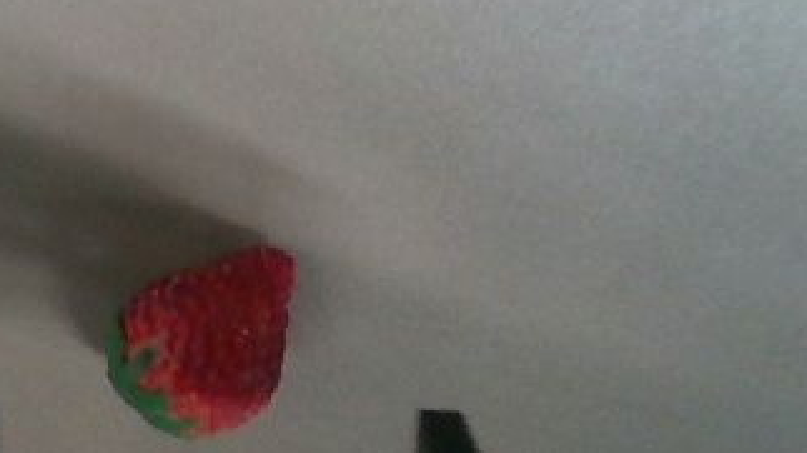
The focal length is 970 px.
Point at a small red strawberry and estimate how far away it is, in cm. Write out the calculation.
Position in the image: (199, 346)
Opposite edges: (187, 433), (209, 267)
Span in the image = √((209 - 187)² + (433 - 267)²) = 167 px
Physical span ≈ 3.0 cm
Distance from the camera = focal length × physical span / span in the image = 970 × 3.0 / 167 = 17.4 cm
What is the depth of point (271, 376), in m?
0.18
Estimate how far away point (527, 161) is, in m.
0.19
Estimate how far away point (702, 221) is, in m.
0.20
